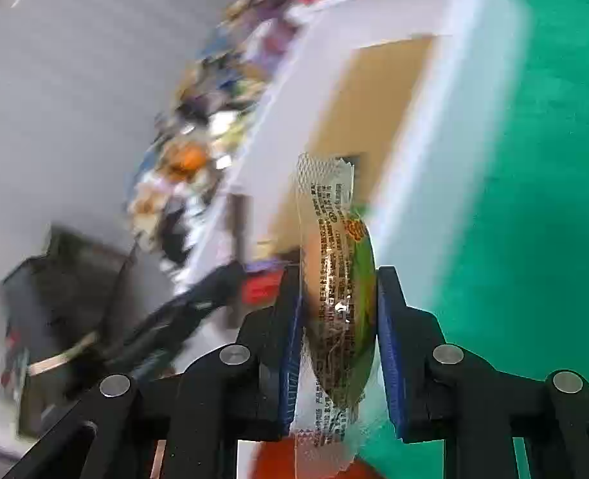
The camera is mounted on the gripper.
Input: What's the distance to point x=74, y=177 from the camera position?
A. 1.22 metres
B. 12.50 metres
C. 5.75 metres
D. 2.65 metres
Output: D.
Input: Report the point-to-point distance between point x=74, y=177 and point x=465, y=173.
A. 2.02 metres
B. 0.94 metres
C. 1.38 metres
D. 2.96 metres
Output: D.
Input: Please tell me the depth of point x=476, y=411 as seen from the camera.
A. 0.07 metres
B. 0.10 metres
Output: A.
Input: Depth estimate for point x=94, y=153, please.
A. 7.61 metres
B. 4.50 metres
C. 2.66 metres
D. 1.57 metres
Output: C.
Input: Determine the distance from point x=281, y=471 to point x=94, y=153.
A. 5.71 metres
B. 2.85 metres
Output: B.
